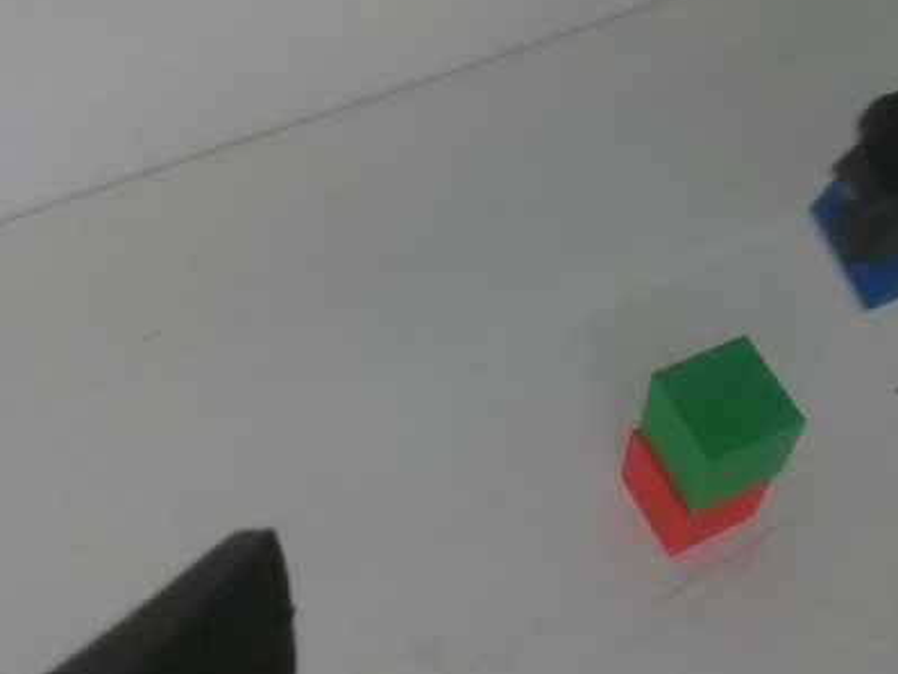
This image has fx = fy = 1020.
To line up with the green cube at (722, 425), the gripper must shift right.
